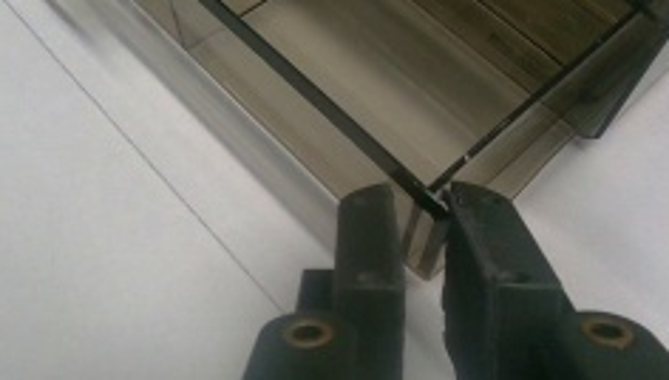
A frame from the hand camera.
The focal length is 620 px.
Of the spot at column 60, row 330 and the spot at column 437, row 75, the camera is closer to the spot at column 60, row 330.
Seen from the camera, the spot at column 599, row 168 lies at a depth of 141 mm.
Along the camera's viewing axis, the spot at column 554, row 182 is 139 mm out.
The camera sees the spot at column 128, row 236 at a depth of 133 mm.
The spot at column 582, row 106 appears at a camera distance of 139 mm.
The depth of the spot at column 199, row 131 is 145 mm.
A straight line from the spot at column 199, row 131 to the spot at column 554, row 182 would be 82 mm long.
